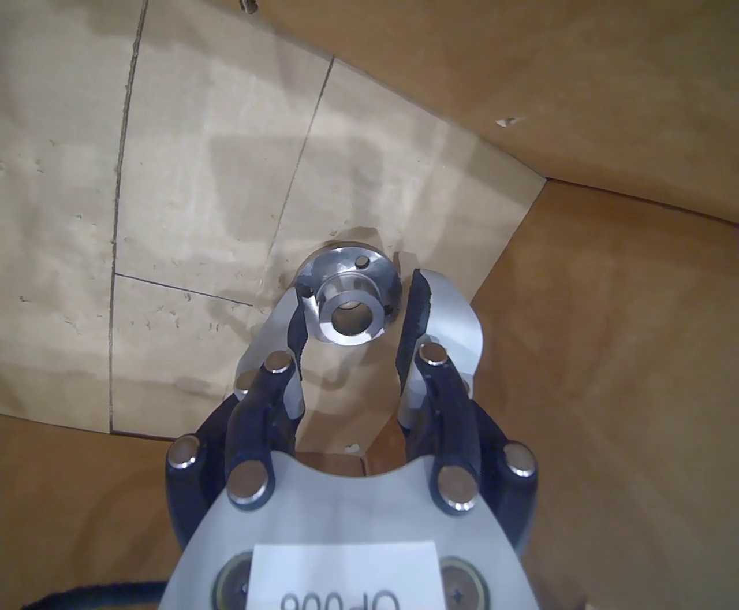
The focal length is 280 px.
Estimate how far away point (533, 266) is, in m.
0.13
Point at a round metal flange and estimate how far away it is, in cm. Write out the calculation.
Position in the image: (350, 289)
Edges: (337, 243), (364, 342)
Apparent size = sqrt((364 - 337)**2 + (342 - 243)**2) = 103 px
Real size ~ 4.7 cm
Depth = focal length * real size / apparent size = 280 * 4.7 / 103 = 12.8 cm
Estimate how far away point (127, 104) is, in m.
0.09
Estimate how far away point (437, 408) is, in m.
0.07
